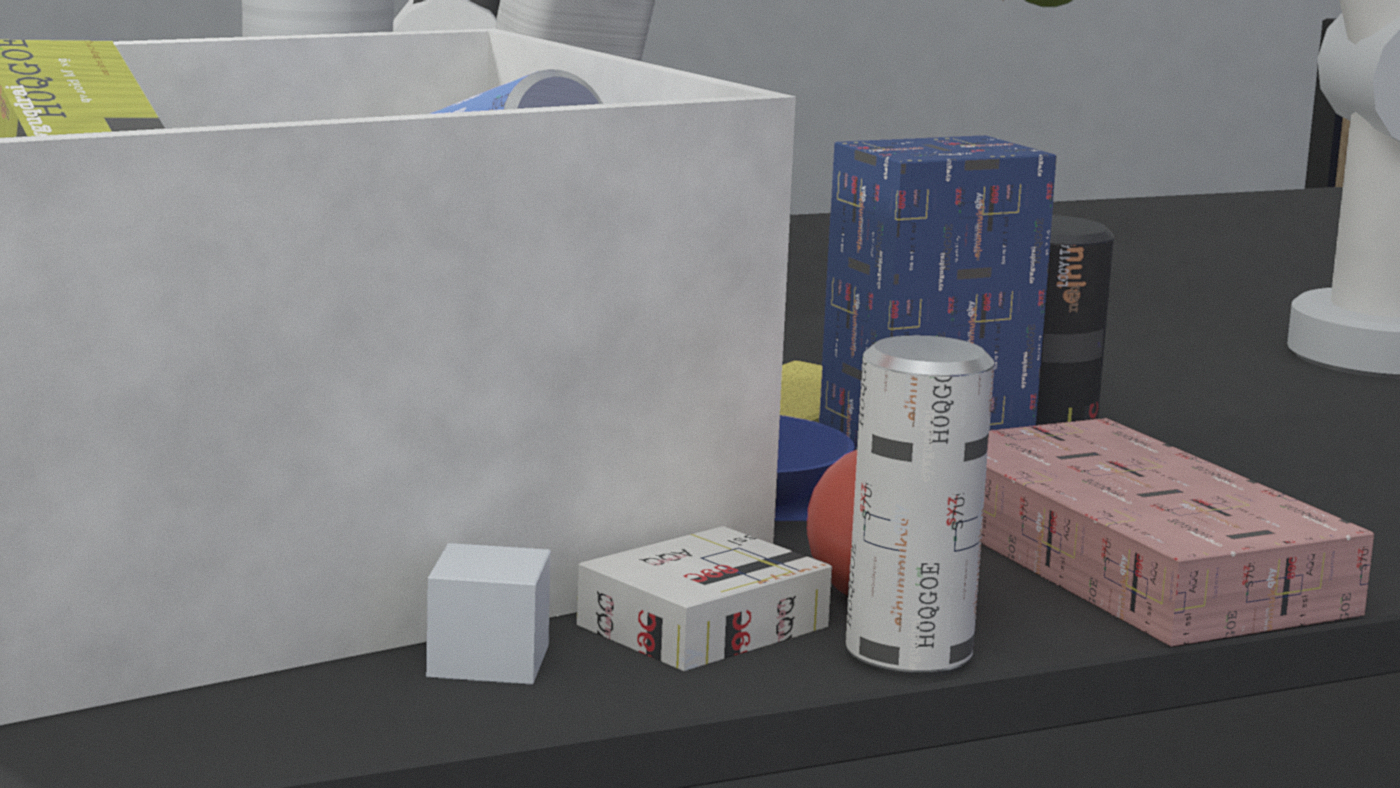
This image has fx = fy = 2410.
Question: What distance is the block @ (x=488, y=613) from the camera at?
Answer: Approximately 96.1 cm

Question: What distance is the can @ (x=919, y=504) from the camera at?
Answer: Approximately 96.8 cm

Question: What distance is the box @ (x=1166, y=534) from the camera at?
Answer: Approximately 105.9 cm

